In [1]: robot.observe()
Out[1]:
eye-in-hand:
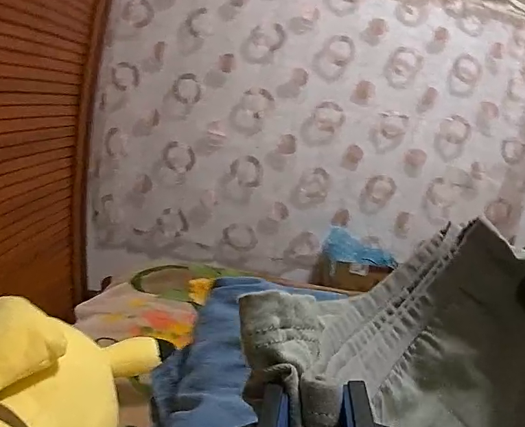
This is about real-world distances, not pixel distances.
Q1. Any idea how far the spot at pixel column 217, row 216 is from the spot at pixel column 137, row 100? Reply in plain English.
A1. Measured in 3D, the distance from the spot at pixel column 217, row 216 to the spot at pixel column 137, row 100 is 0.66 metres.

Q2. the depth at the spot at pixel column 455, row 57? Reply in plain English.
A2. The distance between the camera and the spot at pixel column 455, row 57 comes out to 1.75 metres.

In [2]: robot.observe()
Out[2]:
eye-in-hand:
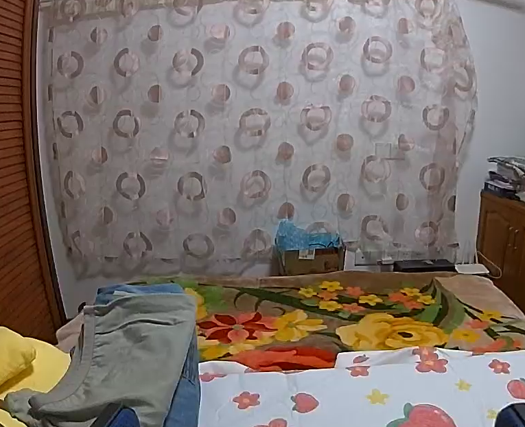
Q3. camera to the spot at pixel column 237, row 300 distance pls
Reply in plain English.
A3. The spot at pixel column 237, row 300 appears at a camera distance of 1.28 metres.

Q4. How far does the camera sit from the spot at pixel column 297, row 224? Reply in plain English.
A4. Relative to the camera, the spot at pixel column 297, row 224 sits at a depth of 2.13 metres.

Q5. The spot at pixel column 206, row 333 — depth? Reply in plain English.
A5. The range from the camera to the spot at pixel column 206, row 333 is 1.09 metres.

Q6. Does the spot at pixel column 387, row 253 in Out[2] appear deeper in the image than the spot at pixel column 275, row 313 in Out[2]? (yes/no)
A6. Yes.

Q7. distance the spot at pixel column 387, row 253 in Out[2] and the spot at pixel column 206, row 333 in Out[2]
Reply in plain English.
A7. A straight line from the spot at pixel column 387, row 253 in Out[2] to the spot at pixel column 206, row 333 in Out[2] would be 1.31 metres long.

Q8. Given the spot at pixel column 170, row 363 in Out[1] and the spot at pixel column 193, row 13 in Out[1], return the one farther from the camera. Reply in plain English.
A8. Out of the spot at pixel column 170, row 363 in Out[1] and the spot at pixel column 193, row 13 in Out[1], the one further from the camera is the spot at pixel column 193, row 13 in Out[1].

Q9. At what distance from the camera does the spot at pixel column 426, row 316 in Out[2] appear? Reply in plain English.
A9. Looking through the camera, the spot at pixel column 426, row 316 in Out[2] is about 1.18 metres away.

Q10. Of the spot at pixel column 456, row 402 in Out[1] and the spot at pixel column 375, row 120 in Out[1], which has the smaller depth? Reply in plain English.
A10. Of the two, the spot at pixel column 456, row 402 in Out[1] and the spot at pixel column 375, row 120 in Out[1], the one nearest the camera is the spot at pixel column 456, row 402 in Out[1].

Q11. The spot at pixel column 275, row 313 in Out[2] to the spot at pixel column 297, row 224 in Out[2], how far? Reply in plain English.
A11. The Euclidean distance from the spot at pixel column 275, row 313 in Out[2] to the spot at pixel column 297, row 224 in Out[2] measures 0.95 metres.

